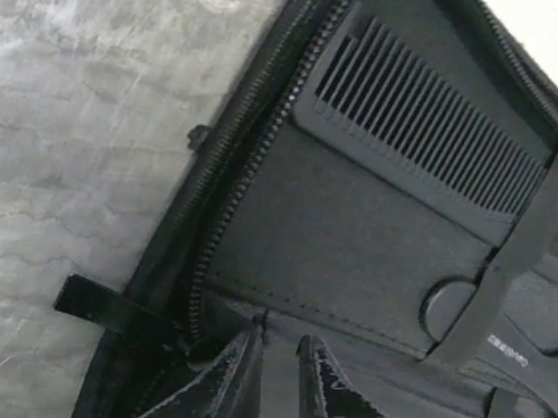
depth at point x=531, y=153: 167 mm
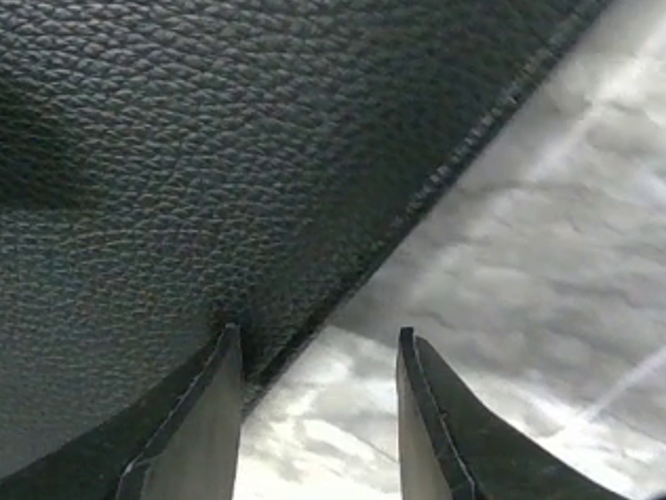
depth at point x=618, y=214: 133 mm
